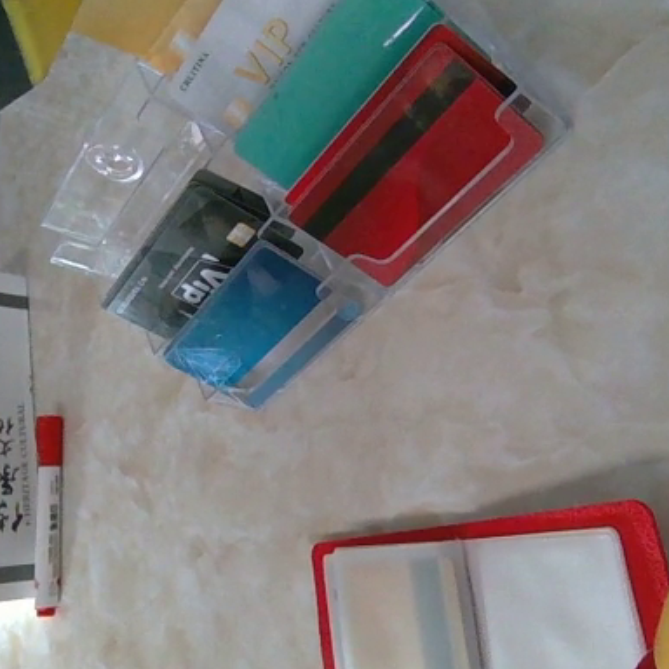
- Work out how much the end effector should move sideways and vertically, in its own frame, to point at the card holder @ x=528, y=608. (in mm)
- right: 68 mm, down: 97 mm
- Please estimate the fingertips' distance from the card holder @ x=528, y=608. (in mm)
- about 153 mm
